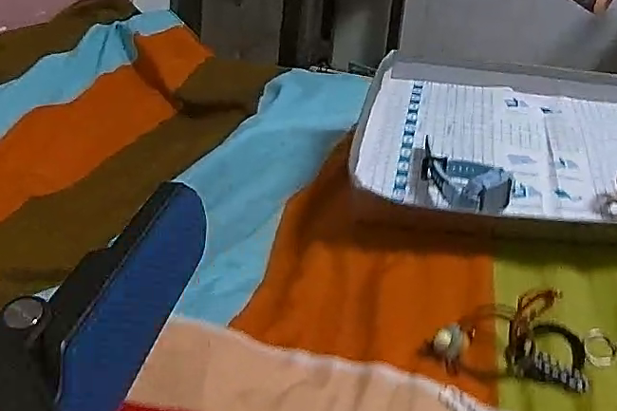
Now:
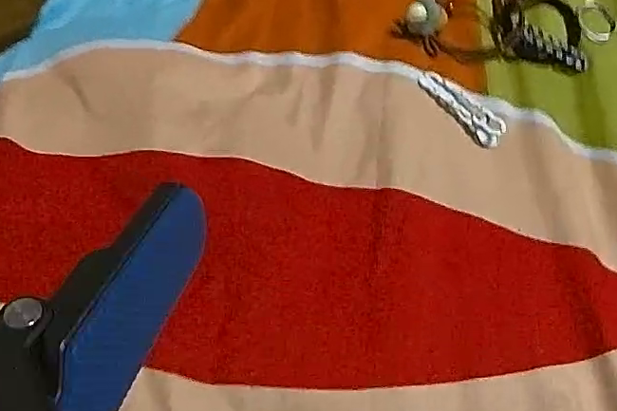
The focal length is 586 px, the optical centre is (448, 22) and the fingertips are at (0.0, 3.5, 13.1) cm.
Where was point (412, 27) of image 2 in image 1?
[438, 349]
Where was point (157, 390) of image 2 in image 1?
out of view
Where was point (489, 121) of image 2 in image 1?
out of view
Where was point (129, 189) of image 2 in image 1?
out of view
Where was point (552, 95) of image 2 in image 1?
[554, 410]
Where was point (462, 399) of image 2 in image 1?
out of view
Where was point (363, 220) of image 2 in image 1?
out of view
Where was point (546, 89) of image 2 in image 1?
[549, 406]
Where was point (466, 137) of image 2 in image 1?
out of view
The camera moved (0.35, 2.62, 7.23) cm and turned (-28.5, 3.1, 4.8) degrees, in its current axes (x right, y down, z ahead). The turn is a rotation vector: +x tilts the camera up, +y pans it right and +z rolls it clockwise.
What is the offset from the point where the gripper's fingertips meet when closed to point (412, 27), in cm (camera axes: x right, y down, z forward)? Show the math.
In image 1: (438, 349)
Lens distortion: too large to triangulate
Depth by eye ≈ 35.0 cm
Right of the camera = (x - centre x) * depth / focal length = (412 - 448) * 35.0 / 586 = -2.2 cm
Down from the camera = (y - centre y) * depth / focal length = (27 - 22) * 35.0 / 586 = 0.3 cm
Offset = (right, down, depth) - fingertips = (-2.2, 0.3, 35.0) - (0.0, 3.5, 13.1) = (-2.2, -3.2, 21.9) cm
Would closing now pinch that exact spot? no
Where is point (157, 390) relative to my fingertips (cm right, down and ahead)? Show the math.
In image 1: out of view, so can't triangulate
Depth by eye ≈ 17.6 cm
Right of the camera ≈ -11.5 cm
Down from the camera ≈ 14.5 cm
Offset = (right, down, depth) - fingertips = (-11.5, 14.5, 17.6) - (0.0, 3.5, 13.1) = (-11.5, 11.0, 4.5) cm
Would closing now pinch that exact spot? no
